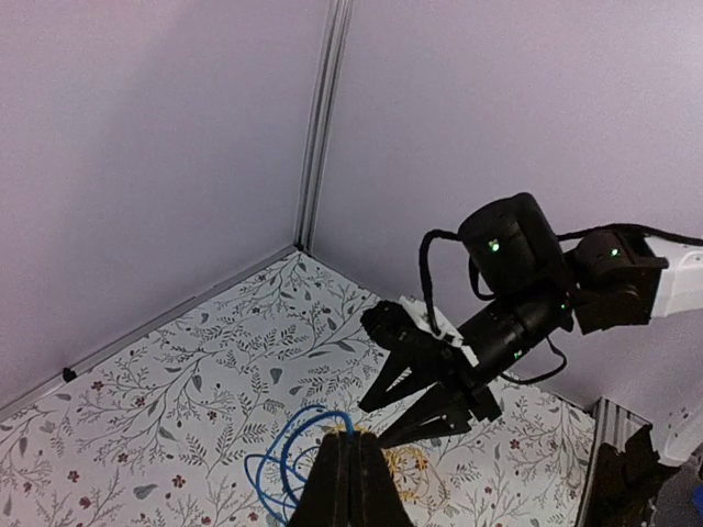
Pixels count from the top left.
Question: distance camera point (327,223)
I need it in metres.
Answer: Around 0.815 m

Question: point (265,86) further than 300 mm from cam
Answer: Yes

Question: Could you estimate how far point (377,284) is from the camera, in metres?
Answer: Around 0.802 m

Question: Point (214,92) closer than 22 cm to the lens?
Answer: No

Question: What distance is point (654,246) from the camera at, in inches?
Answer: Around 9.6 in

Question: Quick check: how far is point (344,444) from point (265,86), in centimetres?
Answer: Around 59.8 cm

